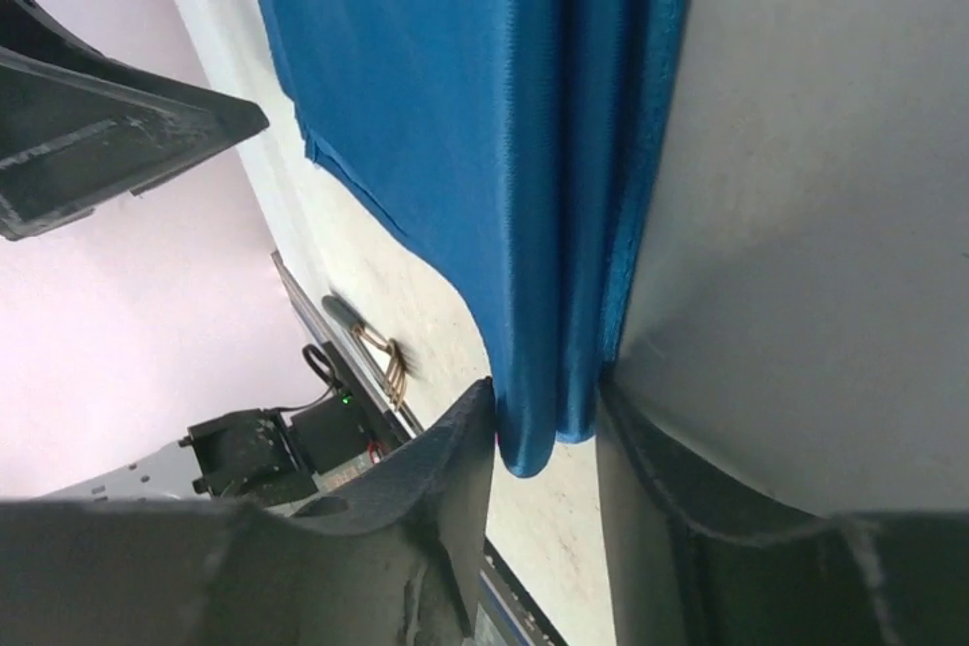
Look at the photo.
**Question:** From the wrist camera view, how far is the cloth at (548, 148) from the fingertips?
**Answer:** 2.7 inches

